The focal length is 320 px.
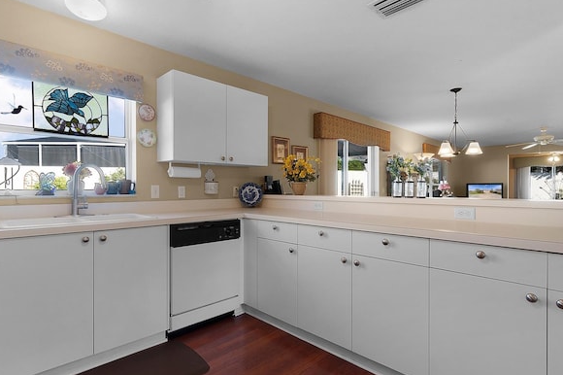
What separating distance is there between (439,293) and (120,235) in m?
1.85

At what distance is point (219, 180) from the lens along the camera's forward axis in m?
3.25

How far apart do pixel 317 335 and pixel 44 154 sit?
233 centimetres

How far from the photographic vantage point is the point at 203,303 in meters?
2.39

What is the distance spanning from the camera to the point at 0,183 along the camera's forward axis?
211 cm

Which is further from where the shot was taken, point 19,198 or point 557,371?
point 19,198

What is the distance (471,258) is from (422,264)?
9.0 inches

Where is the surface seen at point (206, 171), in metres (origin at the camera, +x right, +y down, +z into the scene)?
(-0.74, -0.16, 3.14)

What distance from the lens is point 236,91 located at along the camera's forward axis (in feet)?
9.83

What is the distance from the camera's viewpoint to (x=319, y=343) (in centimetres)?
217

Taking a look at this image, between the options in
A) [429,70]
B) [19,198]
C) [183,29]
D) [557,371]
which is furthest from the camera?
[429,70]

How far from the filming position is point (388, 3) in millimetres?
2147

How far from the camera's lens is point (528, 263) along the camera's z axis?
50.8 inches

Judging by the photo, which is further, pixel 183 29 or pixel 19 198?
pixel 183 29

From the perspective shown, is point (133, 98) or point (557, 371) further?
point (133, 98)

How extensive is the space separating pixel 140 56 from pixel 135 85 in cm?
26

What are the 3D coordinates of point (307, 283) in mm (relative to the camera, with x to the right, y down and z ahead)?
(178, 663, 2168)

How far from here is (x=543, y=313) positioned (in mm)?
1255

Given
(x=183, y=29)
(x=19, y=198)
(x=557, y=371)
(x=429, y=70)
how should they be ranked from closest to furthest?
(x=557, y=371)
(x=19, y=198)
(x=183, y=29)
(x=429, y=70)

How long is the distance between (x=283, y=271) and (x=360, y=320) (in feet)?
2.20

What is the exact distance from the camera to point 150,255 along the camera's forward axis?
2122 millimetres

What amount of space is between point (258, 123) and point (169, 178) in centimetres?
101

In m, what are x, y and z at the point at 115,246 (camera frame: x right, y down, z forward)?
(-1.03, 0.37, 1.96)
